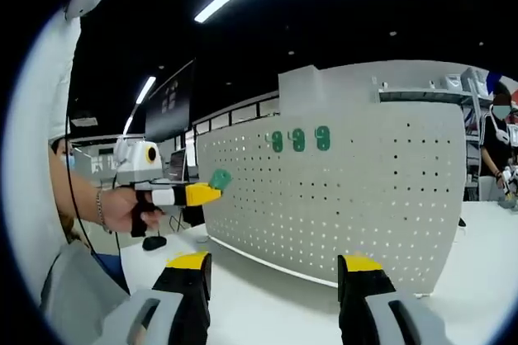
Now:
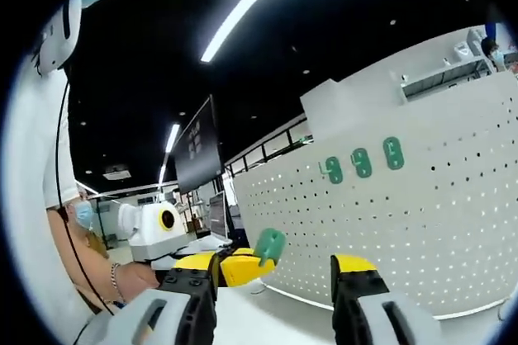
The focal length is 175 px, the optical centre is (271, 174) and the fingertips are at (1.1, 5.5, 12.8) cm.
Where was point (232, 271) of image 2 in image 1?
[192, 193]
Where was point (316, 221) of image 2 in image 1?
[258, 180]
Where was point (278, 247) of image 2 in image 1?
[225, 182]
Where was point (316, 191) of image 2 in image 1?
[262, 156]
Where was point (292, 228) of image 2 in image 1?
[238, 183]
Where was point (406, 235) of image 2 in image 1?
[334, 204]
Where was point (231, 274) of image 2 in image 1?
[191, 194]
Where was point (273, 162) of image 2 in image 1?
[233, 127]
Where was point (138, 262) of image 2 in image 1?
[123, 186]
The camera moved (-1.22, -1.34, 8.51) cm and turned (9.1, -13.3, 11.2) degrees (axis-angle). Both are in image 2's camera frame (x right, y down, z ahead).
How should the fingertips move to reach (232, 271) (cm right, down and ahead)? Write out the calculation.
Match in image 1: (192, 193)
Lens distortion: too large to triangulate
Depth by eye ≈ 14.4 cm
Right of the camera ≈ -3.7 cm
Down from the camera ≈ 9.3 cm
From the fingertips = (right, down, depth) − fingertips = (-3.7, 9.3, 14.4) − (1.1, 5.5, 12.8) = (-4.8, 3.8, 1.6) cm
Between the fingers? no
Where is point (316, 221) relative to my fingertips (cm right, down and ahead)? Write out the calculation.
Match in image 1: (258, 180)
Lens distortion: too large to triangulate
Depth by eye ≈ 31.4 cm
Right of the camera ≈ 8.5 cm
Down from the camera ≈ 9.0 cm
From the fingertips = (right, down, depth) − fingertips = (8.5, 9.0, 31.4) − (1.1, 5.5, 12.8) = (7.4, 3.5, 18.6) cm
Between the fingers? no
